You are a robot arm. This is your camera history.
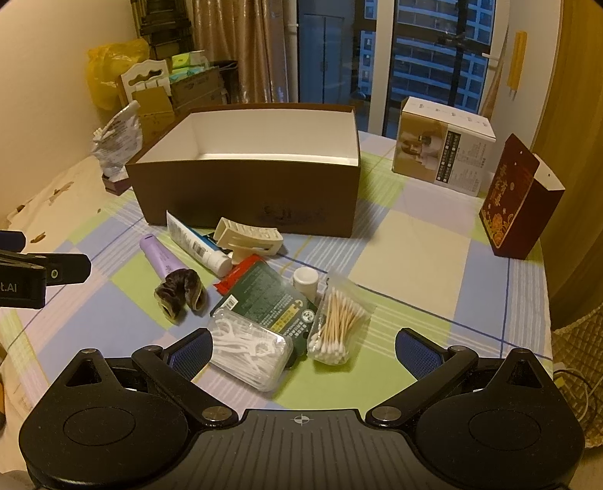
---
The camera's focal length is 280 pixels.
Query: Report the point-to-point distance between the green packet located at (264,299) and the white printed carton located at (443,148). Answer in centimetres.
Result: around 41.5 centimetres
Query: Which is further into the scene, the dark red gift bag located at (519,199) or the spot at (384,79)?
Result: the spot at (384,79)
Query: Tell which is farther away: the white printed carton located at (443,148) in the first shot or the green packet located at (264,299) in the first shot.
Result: the white printed carton
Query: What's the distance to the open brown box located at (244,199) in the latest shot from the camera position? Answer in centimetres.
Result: around 38.7 centimetres
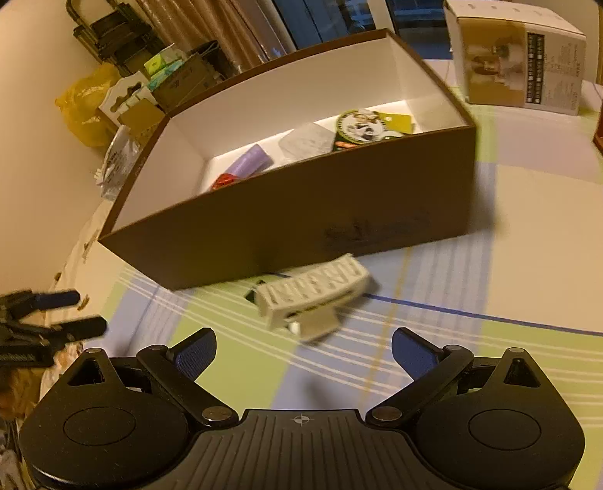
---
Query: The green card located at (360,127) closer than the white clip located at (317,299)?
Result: nope
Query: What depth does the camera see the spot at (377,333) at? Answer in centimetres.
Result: around 21.7 centimetres
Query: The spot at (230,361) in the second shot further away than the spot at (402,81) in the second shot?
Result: nope
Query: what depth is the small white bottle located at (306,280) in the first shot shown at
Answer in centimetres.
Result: around 30.0 centimetres
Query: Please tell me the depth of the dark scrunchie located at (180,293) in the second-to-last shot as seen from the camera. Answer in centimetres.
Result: around 31.6 centimetres
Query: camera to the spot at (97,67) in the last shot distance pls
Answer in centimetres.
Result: around 110.1 centimetres
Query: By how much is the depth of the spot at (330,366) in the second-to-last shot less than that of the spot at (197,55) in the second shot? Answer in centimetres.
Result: 79.2 centimetres
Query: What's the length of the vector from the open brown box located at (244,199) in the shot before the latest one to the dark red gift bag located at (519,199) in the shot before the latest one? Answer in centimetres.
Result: around 38.8 centimetres
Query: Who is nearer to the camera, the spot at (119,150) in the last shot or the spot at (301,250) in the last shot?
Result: the spot at (301,250) in the last shot
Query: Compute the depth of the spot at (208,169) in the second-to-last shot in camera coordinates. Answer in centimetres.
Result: around 36.0 centimetres
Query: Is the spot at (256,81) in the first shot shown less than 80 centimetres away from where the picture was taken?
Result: nope
